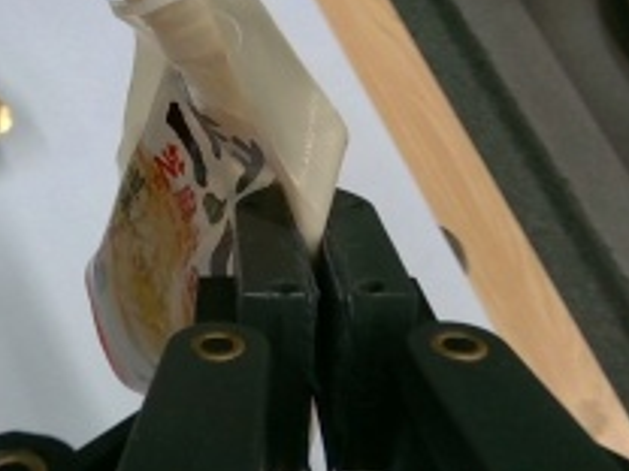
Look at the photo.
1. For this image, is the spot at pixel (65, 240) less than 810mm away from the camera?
yes
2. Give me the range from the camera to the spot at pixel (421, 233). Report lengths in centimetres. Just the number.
43.9
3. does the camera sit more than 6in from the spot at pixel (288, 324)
no
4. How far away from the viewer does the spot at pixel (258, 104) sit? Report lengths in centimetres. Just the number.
9.1
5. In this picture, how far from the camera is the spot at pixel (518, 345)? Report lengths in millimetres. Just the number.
473
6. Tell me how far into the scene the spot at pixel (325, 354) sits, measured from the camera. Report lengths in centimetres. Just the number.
8.4
